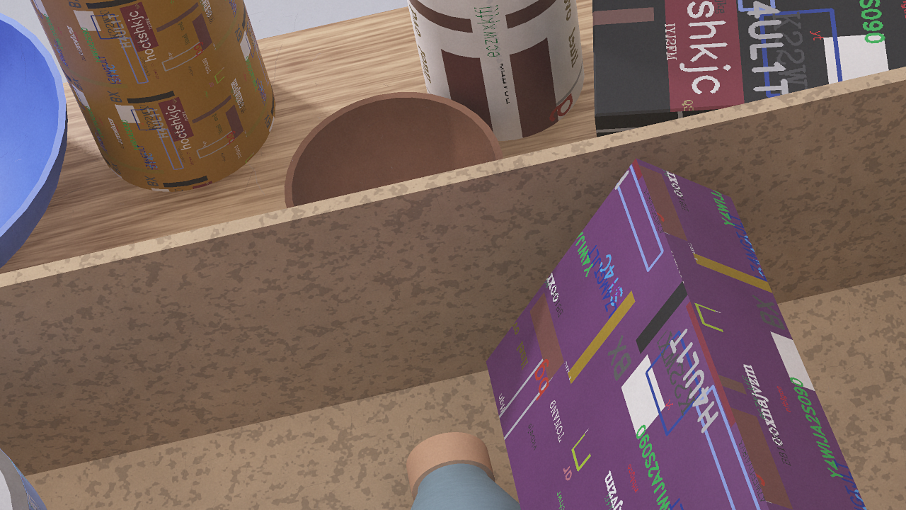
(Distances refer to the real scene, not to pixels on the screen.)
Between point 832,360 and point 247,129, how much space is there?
258 millimetres

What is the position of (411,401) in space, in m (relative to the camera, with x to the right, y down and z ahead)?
(-0.016, 0.056, 0.697)

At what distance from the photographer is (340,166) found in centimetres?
75.2

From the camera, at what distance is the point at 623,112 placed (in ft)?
2.119

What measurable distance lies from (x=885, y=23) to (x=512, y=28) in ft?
0.468

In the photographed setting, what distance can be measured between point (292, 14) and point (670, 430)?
131.0cm

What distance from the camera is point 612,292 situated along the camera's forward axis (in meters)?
0.565

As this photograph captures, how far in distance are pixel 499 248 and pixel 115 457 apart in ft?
0.580

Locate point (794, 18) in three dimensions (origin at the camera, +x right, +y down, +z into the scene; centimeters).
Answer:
(12.3, -8.6, 66.0)

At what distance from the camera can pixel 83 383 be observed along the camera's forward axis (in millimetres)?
659

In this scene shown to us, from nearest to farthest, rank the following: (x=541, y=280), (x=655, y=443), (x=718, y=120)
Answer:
1. (x=655, y=443)
2. (x=718, y=120)
3. (x=541, y=280)

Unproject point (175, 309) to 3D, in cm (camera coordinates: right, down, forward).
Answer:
(-9.6, 1.9, 63.4)

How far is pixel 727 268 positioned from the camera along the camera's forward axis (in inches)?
21.82

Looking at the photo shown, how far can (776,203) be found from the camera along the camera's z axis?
64.9cm

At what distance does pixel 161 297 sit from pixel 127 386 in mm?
54

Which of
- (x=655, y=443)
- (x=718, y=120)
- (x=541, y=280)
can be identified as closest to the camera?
(x=655, y=443)

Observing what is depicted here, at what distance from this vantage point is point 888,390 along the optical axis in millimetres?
673

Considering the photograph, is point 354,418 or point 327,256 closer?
point 327,256

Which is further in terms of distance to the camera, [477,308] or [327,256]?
[477,308]

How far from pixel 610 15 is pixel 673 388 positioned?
7.86 inches

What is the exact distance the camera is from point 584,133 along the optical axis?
2.511 ft

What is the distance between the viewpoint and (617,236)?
574mm
